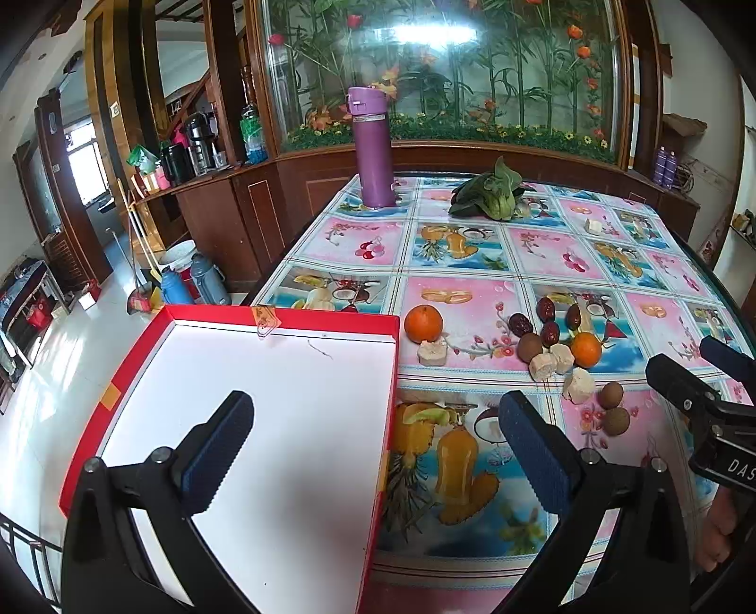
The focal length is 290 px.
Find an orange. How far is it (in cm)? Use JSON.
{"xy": [424, 322], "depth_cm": 24.5}
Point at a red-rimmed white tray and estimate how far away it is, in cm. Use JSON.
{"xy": [289, 523], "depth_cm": 13.9}
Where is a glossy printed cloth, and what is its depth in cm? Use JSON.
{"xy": [463, 523], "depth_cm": 13.8}
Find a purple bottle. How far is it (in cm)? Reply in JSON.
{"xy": [368, 105], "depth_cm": 38.2}
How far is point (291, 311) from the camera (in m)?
0.25
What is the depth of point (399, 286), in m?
0.32
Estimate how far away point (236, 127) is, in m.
1.15
